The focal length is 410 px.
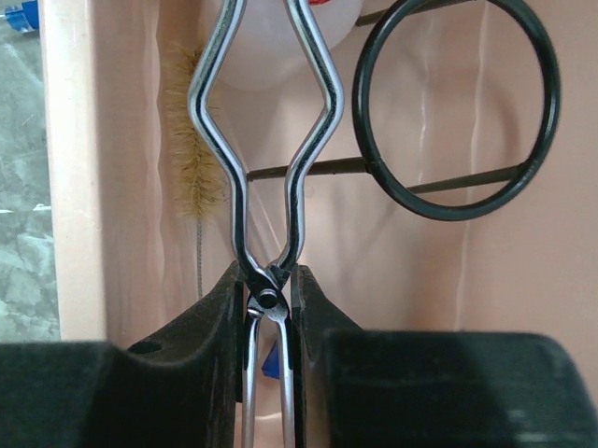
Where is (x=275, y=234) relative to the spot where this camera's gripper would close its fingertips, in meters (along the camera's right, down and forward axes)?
(-0.006, -0.011, 0.105)

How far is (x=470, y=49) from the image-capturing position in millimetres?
238

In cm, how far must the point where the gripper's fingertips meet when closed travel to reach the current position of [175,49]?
12.1

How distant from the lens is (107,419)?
0.120 feet

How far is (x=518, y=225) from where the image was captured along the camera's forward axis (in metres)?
0.214

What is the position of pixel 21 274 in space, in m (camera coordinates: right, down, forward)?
(-0.157, 0.029, 0.224)

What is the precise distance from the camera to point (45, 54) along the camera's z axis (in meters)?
0.089

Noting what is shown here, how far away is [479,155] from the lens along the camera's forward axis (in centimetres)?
23.8

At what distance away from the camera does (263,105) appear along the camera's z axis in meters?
0.245

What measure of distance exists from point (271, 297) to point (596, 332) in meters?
0.150

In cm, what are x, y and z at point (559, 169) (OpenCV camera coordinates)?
(12.1, -2.6, 19.0)

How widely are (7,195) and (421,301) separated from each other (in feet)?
0.864

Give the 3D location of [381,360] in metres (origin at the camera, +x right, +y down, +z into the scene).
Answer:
(0.007, 0.011, 0.033)

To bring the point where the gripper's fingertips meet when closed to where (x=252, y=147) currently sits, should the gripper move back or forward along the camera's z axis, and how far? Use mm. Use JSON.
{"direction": "forward", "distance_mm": 96}

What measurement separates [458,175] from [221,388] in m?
0.220

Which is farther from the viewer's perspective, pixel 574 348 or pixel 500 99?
pixel 500 99

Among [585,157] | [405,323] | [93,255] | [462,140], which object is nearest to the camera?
[93,255]

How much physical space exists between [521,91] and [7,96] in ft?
0.881

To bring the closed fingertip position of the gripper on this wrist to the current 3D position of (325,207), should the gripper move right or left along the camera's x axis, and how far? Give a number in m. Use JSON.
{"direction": "right", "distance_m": 0.026}

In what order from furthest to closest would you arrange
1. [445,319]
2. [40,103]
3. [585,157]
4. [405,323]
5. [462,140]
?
[405,323] → [445,319] → [462,140] → [40,103] → [585,157]

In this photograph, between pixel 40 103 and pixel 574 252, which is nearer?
pixel 574 252

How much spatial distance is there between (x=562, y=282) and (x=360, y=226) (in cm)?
11.9

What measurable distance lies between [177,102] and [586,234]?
0.650ft

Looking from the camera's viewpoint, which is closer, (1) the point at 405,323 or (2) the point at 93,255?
(2) the point at 93,255

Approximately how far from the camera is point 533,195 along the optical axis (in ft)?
0.672

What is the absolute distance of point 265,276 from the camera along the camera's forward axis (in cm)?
11.8

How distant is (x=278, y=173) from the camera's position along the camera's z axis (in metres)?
0.251
